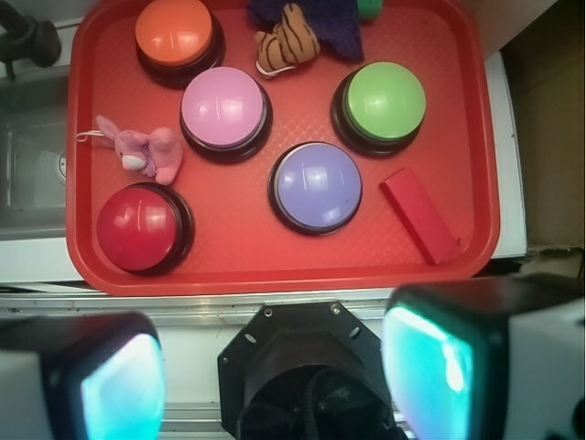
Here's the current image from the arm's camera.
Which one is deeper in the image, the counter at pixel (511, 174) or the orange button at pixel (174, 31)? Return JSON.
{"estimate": "counter"}
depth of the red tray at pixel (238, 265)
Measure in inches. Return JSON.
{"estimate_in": 11.1}
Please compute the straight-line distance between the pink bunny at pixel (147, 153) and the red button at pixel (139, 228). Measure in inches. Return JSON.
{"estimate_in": 2.6}
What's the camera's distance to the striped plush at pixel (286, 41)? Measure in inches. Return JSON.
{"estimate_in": 10.1}
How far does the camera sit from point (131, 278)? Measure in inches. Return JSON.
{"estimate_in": 10.8}
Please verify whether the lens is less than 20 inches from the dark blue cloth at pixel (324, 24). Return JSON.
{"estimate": true}
